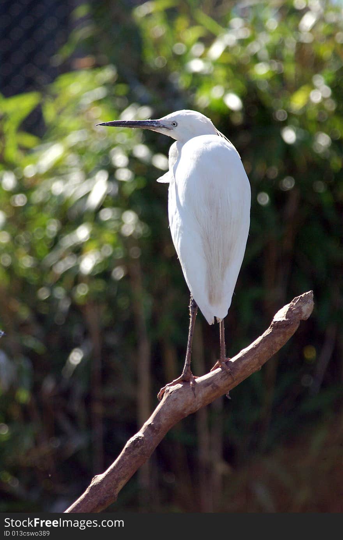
Find the true width of the brown tree branch seen at column 188, row 405. Approximately 0.04 m
Any idea how wide the bird perched on branch seen at column 204, row 216 is? Approximately 0.12 m
